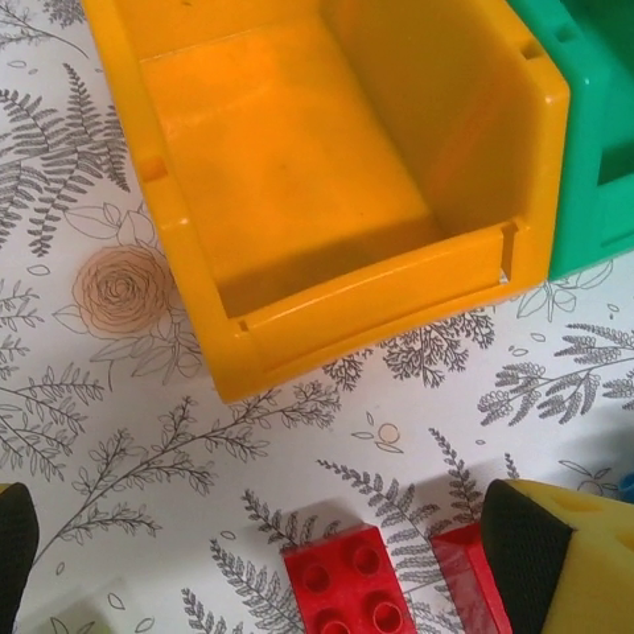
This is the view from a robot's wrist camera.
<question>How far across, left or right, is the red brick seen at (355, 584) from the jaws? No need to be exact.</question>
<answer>right 3 cm</answer>
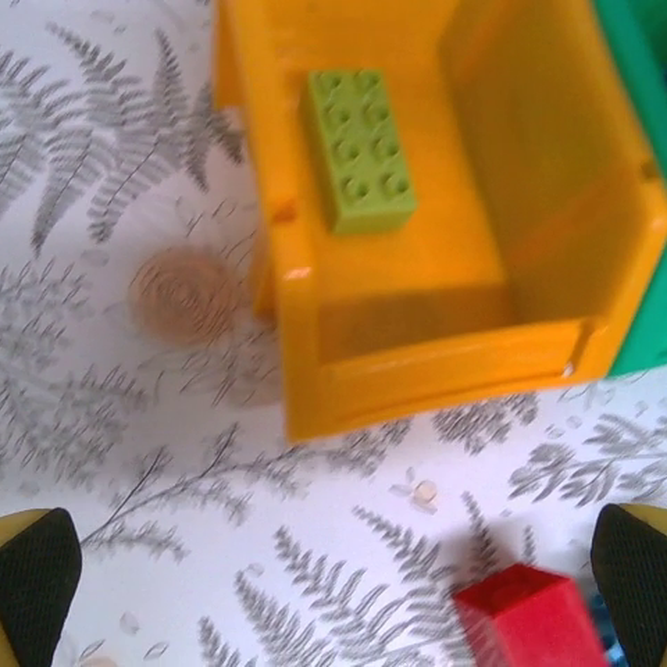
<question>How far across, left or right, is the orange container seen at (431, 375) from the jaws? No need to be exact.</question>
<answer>right 3 cm</answer>
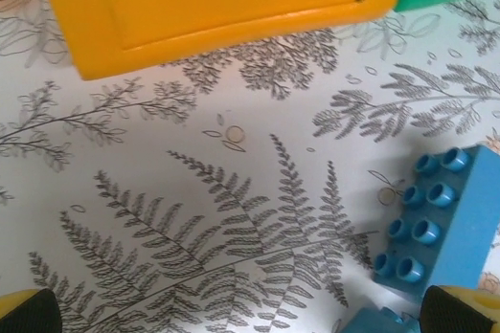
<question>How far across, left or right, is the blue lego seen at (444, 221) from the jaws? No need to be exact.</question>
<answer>right 8 cm</answer>
